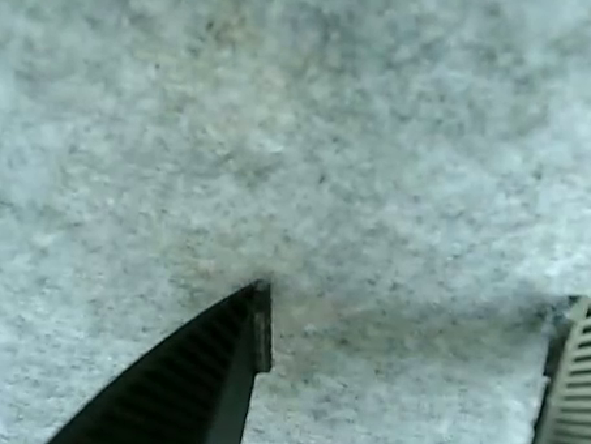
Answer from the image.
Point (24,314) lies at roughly 14.6 cm from the camera.
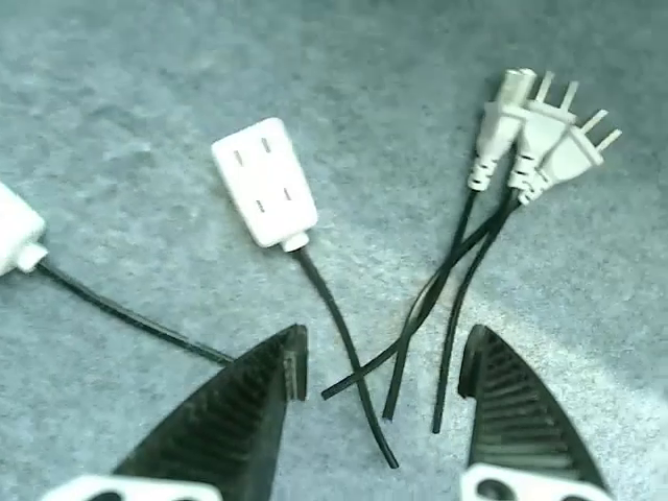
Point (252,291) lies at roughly 22.4 cm from the camera.
